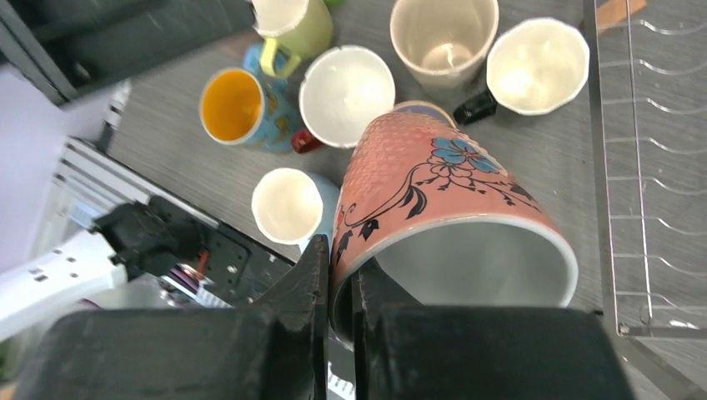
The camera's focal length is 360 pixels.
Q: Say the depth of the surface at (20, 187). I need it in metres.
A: 0.60 m
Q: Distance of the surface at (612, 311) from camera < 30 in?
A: yes
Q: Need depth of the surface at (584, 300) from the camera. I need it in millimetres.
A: 407 mm
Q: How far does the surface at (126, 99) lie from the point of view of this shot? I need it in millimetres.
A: 603 mm
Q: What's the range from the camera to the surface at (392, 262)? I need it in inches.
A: 6 in
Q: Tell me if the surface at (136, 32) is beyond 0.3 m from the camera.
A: no
